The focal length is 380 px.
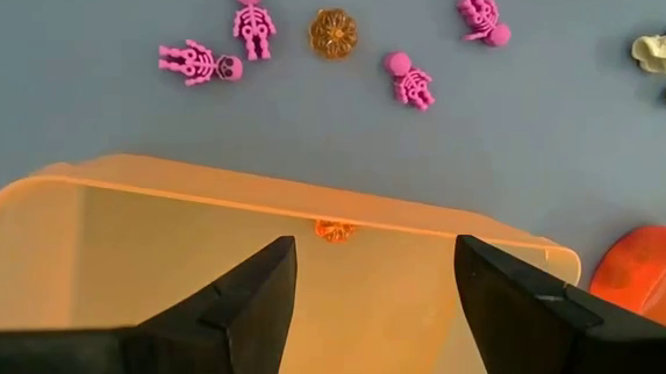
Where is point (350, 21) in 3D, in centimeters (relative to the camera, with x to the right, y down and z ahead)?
(0.9, -8.0, 18.3)

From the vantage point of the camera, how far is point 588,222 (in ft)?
0.915

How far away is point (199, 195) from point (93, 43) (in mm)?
91

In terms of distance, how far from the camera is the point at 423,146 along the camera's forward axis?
0.725 feet

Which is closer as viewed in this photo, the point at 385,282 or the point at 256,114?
the point at 256,114

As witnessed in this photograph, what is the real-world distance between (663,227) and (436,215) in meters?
0.224

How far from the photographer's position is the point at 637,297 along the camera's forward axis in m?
0.263

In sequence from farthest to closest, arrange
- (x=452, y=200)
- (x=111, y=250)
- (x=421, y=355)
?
(x=421, y=355) > (x=452, y=200) > (x=111, y=250)

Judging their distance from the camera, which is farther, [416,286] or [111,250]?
[416,286]

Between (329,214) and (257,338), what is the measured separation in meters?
0.081

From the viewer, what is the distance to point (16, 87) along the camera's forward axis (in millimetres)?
160

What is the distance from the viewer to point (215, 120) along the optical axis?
185mm

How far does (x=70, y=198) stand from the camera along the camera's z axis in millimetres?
176

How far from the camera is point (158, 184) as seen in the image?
13.2 cm

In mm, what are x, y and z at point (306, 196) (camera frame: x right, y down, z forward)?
(-12, 4, 172)

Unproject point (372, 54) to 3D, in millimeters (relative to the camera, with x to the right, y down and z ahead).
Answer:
(21, -69, 196)

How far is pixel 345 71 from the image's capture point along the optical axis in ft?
0.641

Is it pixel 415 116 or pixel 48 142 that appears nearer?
pixel 48 142

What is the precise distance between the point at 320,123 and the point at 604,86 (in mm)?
196

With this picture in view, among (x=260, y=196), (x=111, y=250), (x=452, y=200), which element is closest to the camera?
(x=260, y=196)

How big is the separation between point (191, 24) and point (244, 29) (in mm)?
25

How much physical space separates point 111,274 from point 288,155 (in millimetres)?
108

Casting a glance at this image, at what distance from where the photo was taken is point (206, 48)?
17.3 centimetres
